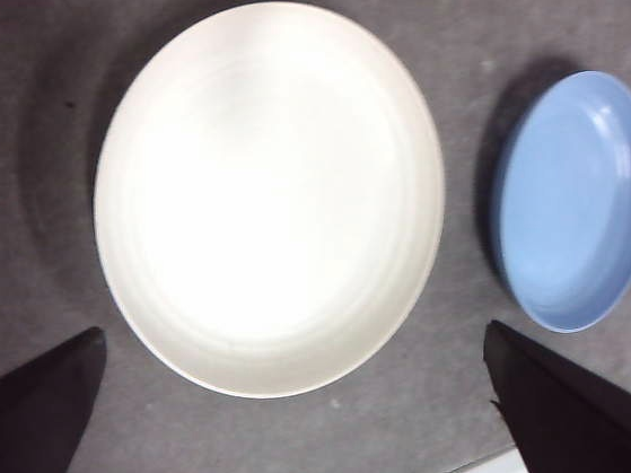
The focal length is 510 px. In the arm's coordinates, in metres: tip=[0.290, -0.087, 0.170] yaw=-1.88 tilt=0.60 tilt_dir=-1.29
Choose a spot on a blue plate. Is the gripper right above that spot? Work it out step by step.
Blue plate: at (571, 209)
Where the gripper would land: (154, 269)
Error right in the image ≈ 0.336 m
Error up in the image ≈ 0.021 m
Image right, in the arm's axes = (cos(yaw), sin(yaw)) = (cos(-1.88), sin(-1.88)) = (-0.304, -0.953)
Image up, in the arm's axes = (-sin(yaw), cos(yaw)) = (0.953, -0.304)
Move = error right * image right + error up * image up = 0.336 * (-0.304, -0.953) + 0.021 * (0.953, -0.304) = (-0.082, -0.327) m
New position = tip + move = (0.290, -0.087) + (-0.082, -0.327) = (0.208, -0.414) m
Distance to move = sqrt((-0.082)^2 + (-0.327)^2) = 0.337 m
Lined up (within 0.02 m)? 0.337 >= 0.02, so no
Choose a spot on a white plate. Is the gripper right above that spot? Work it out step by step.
White plate: at (270, 186)
Where the gripper would land: (154, 269)
Error right in the image ≈ 0.066 m
Error up in the image ≈ 0.040 m
Image right, in the arm's axes = (cos(yaw), sin(yaw)) = (cos(-1.88), sin(-1.88)) = (-0.304, -0.953)
Image up, in the arm's axes = (-sin(yaw), cos(yaw)) = (0.953, -0.304)
Move = error right * image right + error up * image up = 0.066 * (-0.304, -0.953) + 0.040 * (0.953, -0.304) = (0.018, -0.075) m
New position = tip + move = (0.290, -0.087) + (0.018, -0.075) = (0.308, -0.162) m
Distance to move = sqrt(0.018^2 + (-0.075)^2) = 0.077 m
Lined up (within 0.02 m)? 0.077 >= 0.02, so no
